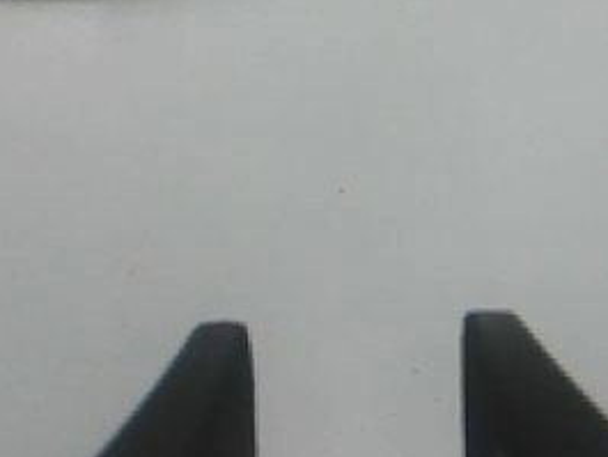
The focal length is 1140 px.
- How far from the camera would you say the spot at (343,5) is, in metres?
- Roughly 0.518 m
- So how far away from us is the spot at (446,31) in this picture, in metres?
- Roughly 0.505 m
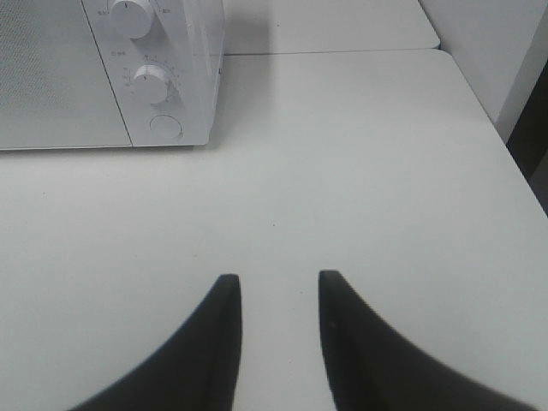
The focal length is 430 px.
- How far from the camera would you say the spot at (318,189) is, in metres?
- Roughly 0.487 m
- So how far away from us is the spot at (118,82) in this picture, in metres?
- Roughly 0.453 m
